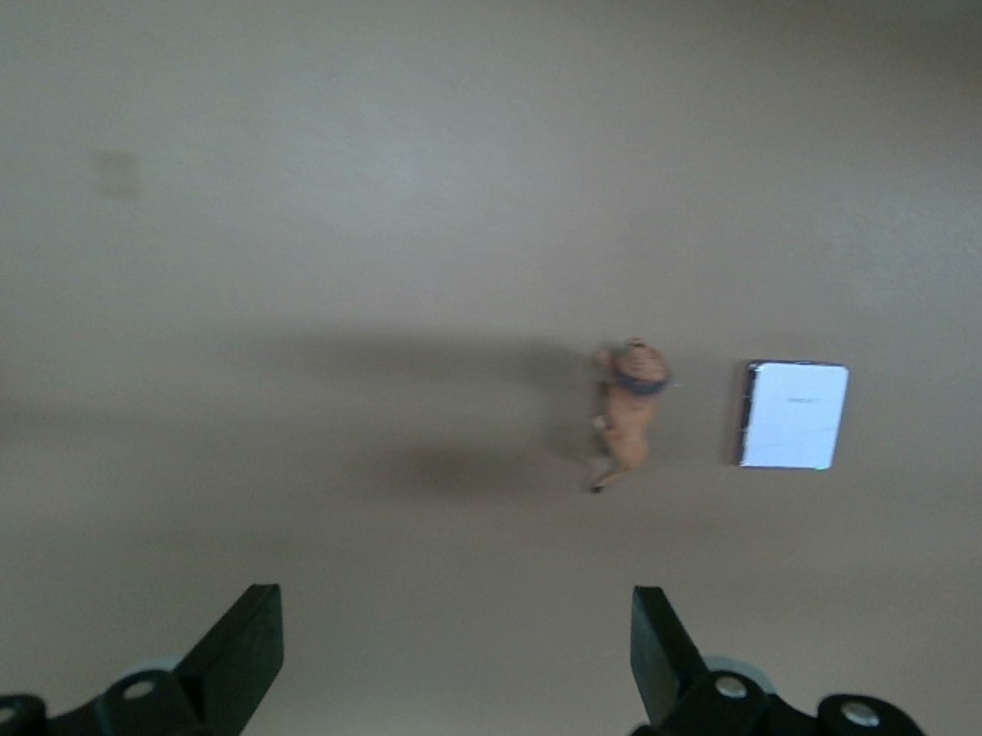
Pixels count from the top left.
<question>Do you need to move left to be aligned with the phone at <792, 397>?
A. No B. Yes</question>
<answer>A. No</answer>
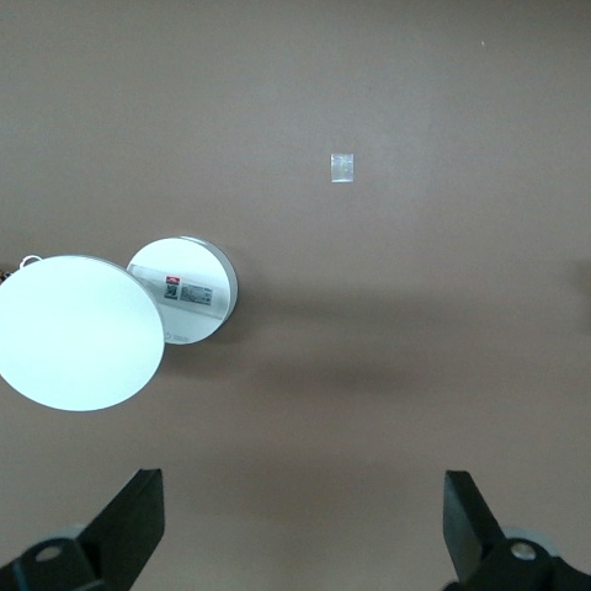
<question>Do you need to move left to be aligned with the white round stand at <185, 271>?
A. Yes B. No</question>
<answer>A. Yes</answer>
